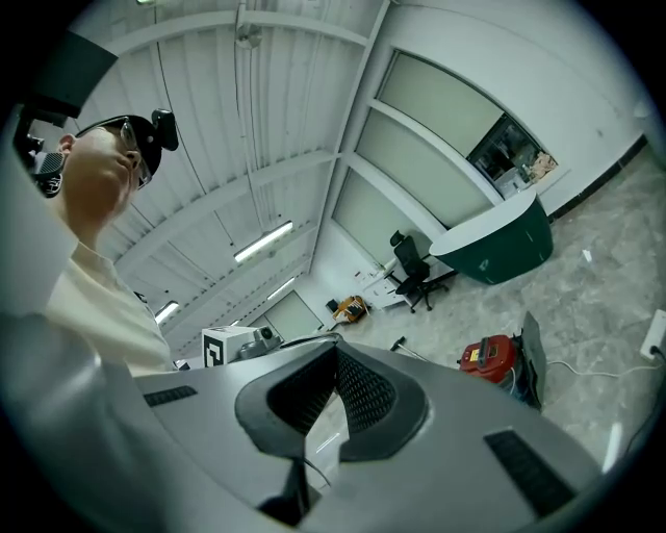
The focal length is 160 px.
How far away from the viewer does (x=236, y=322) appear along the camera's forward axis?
176.71 inches

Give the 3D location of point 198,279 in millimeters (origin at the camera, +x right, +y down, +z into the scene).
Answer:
(-2444, 225, 2346)

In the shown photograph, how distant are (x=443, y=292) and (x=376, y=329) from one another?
1.524m

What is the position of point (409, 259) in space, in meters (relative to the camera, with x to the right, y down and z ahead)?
(1.224, -0.118, 2.357)

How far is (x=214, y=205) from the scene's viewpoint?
57.96 inches

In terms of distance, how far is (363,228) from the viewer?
3331 mm

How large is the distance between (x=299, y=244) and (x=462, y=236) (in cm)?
381.3

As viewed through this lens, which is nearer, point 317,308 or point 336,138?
point 336,138

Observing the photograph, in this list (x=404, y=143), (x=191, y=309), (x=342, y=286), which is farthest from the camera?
(x=342, y=286)

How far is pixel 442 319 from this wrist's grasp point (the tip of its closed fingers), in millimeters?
2013

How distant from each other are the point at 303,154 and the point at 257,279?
11.222 feet

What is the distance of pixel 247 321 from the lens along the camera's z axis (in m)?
4.897

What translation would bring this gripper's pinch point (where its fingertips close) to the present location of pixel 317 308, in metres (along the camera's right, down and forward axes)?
(-0.509, 1.402, 5.278)

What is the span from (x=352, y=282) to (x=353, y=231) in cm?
169.2

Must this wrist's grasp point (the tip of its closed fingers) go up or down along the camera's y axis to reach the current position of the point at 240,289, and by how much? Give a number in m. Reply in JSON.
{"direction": "down", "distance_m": 0.570}

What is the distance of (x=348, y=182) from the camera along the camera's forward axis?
284.7 cm

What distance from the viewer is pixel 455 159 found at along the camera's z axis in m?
1.302

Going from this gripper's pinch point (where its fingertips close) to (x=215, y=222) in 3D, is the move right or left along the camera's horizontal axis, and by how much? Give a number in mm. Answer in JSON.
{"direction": "left", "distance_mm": 1618}

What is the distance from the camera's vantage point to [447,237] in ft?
5.839

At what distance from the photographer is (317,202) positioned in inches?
133.77

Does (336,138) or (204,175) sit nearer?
(204,175)

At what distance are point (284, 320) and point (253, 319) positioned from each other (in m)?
1.092

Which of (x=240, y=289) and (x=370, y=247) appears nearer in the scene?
(x=370, y=247)

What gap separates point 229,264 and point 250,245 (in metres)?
0.863

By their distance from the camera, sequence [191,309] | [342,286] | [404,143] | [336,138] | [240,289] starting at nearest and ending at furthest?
[404,143] < [336,138] < [191,309] < [240,289] < [342,286]

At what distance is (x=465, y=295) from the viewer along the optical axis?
59.22 inches

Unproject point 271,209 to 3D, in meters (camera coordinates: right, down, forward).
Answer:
(-1.067, -0.996, 2.534)
